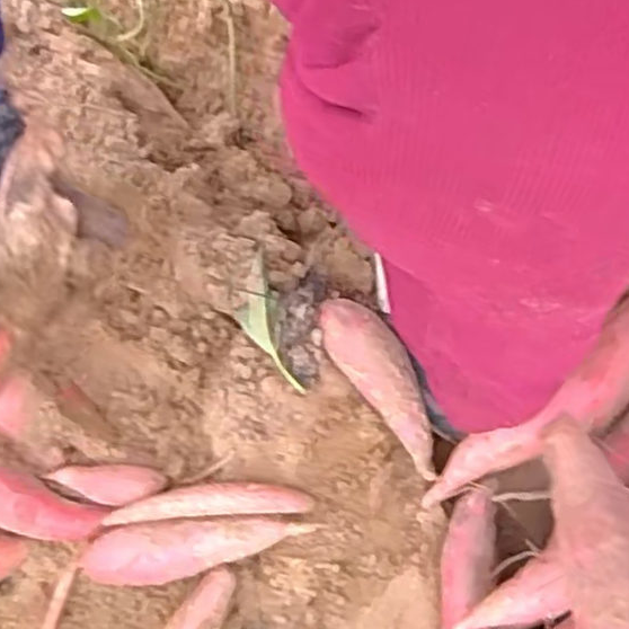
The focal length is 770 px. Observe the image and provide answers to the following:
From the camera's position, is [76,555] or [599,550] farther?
[76,555]

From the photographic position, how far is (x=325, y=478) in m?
0.527

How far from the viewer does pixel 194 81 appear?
26.20 inches

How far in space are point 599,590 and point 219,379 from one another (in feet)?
0.903

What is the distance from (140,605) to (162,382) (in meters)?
0.157

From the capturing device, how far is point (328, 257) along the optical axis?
57.7 centimetres

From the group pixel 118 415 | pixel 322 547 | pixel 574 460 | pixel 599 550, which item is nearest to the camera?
pixel 599 550

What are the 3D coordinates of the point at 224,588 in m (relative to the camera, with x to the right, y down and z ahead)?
(-0.057, 0.180, 0.517)

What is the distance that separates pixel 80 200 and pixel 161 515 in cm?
22.0

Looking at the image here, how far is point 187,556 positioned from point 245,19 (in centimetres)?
40.1

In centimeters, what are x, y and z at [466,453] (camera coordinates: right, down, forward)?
(10.6, 9.6, 52.3)

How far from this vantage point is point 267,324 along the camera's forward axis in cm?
53.0

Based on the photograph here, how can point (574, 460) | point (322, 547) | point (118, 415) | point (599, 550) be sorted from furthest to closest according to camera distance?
point (118, 415) → point (322, 547) → point (574, 460) → point (599, 550)

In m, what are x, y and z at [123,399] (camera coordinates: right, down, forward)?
(-0.134, 0.061, 0.572)

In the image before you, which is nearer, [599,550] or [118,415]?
[599,550]

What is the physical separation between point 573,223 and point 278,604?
412 mm

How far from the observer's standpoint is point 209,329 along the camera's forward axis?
557 millimetres

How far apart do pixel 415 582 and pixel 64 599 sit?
0.785ft

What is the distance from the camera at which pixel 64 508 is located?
0.543 metres

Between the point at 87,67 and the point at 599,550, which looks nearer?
the point at 599,550

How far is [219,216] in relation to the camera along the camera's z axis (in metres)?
0.568

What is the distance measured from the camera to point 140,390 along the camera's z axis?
56.4 centimetres

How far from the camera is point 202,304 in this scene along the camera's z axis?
556mm
